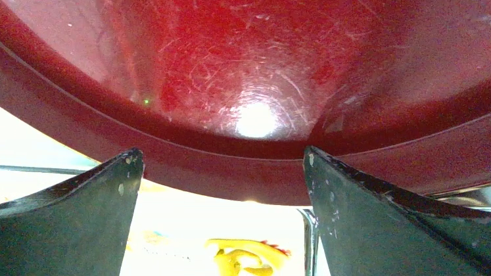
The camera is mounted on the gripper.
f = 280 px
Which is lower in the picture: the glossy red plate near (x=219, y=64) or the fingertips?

The fingertips.

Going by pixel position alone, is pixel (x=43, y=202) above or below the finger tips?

Below.

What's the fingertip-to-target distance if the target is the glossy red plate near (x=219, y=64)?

Approx. 4.8 centimeters.

